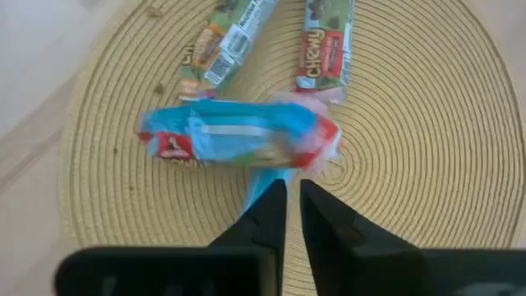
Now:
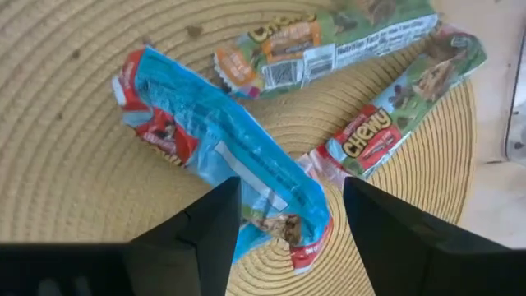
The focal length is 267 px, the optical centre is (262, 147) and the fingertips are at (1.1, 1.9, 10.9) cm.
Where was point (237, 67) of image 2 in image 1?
[189, 87]
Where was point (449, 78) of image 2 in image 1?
out of view
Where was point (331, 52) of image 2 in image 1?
[237, 29]
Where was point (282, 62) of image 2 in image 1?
[213, 62]
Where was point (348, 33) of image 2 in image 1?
[237, 10]
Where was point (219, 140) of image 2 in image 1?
[201, 125]
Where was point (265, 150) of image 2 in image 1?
[226, 106]
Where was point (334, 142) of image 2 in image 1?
[300, 78]
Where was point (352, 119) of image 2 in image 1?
[301, 53]
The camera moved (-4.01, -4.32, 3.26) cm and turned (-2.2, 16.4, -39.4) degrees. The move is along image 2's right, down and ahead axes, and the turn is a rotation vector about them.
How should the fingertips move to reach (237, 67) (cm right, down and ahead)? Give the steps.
Same point in image 1: (189, 87)
Lens distortion: small
With the camera's turn undone = (189, 87) rotated by (2.2, -16.4, 39.4) degrees = (171, 7)
Shift in x = 171 - 237 = -66 px
Pixels from centre = 171 - 262 = -91 px
Depth = (focal length × move right - pixels from centre × move ahead) / shift = (267 × (-4.01) - (-91) × 3.26) / (-66) = (-1070.67 - (-296.66)) / (-66) = -774.01 / (-66) = 11.7 cm
Right of the camera = (x - centre x) × depth / focal length = (237 - 262) × 11.7 / 267 = -1.1 cm
Down from the camera = (y - centre y) × depth / focal length = (67 - 147) × 11.7 / 267 = -3.5 cm
From the fingertips = (right, down, depth) - fingertips = (-1.1, -3.5, 11.7) - (1.1, 1.9, 10.9) = (-2.2, -5.4, 0.8) cm
Would closing now pinch that exact spot? no
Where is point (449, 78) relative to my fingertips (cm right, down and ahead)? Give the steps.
Same point in image 1: out of view, so can't triangulate
Depth by eye ≈ 15.8 cm
Right of the camera = (x - centre x) × depth / focal length = (449 - 262) × 15.8 / 267 = 11.1 cm
Down from the camera = (y - centre y) × depth / focal length = (78 - 147) × 15.8 / 267 = -4.1 cm
From the fingertips = (right, down, depth) - fingertips = (11.1, -4.1, 15.8) - (1.1, 1.9, 10.9) = (10.0, -6.0, 4.9) cm
Would closing now pinch that exact spot? no
